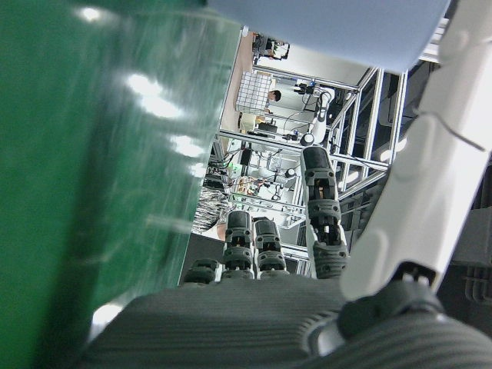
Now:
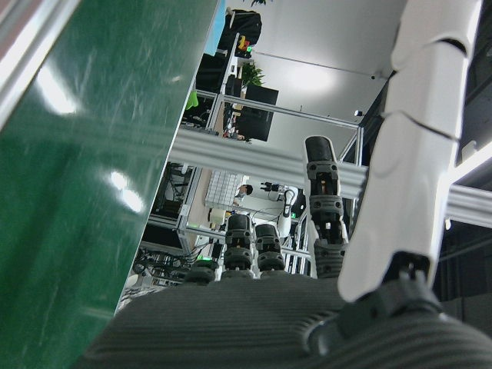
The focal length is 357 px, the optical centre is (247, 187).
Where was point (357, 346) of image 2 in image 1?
on the gripper
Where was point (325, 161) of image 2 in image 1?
moved
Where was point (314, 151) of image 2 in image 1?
moved
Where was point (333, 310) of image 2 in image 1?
on the gripper
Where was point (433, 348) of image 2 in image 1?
on the gripper
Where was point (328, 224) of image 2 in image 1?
moved
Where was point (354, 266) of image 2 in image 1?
on the gripper
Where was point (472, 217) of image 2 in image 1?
out of view
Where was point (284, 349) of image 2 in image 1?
on the gripper
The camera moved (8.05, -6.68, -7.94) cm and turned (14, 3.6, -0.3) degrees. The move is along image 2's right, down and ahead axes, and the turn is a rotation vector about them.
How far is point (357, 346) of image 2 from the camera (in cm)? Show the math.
Same point in image 1: it moves with the camera, so can't triangulate
Depth ≈ 6.1 cm
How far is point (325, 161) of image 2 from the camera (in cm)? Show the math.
Same point in image 1: it moved, so can't triangulate
Depth ≈ 19.9 cm
